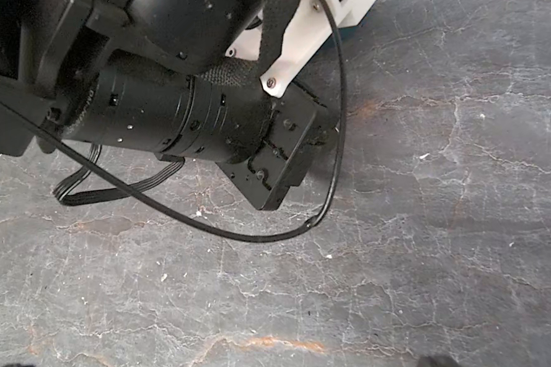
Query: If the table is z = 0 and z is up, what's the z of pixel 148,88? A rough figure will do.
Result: It's 0.17 m up.
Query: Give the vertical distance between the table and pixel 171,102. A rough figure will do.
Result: Its height is 0.15 m.
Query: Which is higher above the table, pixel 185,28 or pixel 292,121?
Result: Pixel 185,28 is higher.
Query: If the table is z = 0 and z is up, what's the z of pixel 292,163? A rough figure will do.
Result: It's 0.09 m up.
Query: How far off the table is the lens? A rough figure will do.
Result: The camera is at 0.29 m.
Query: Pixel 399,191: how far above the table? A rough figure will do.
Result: It's 0.00 m up.
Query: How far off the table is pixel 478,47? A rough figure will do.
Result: Its height is 0.00 m.
